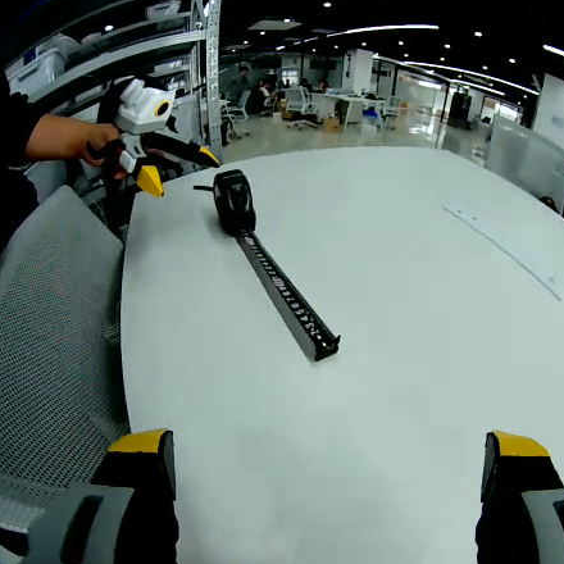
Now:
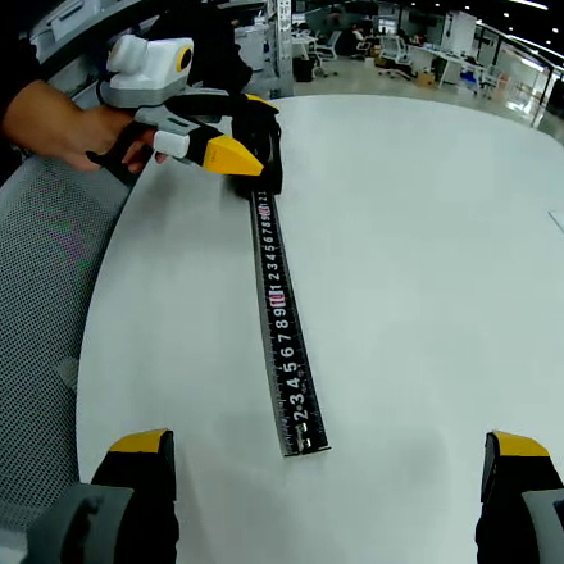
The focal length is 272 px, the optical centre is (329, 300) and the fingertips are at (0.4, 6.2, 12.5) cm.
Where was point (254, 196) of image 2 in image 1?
[239, 232]
